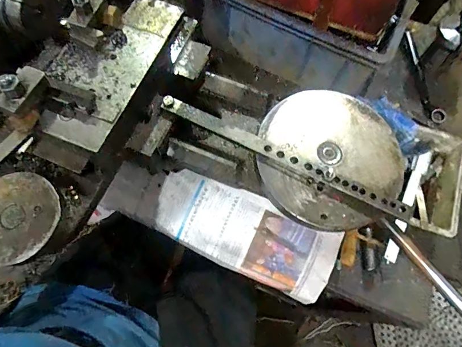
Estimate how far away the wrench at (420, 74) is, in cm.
66.2
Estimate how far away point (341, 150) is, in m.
0.431
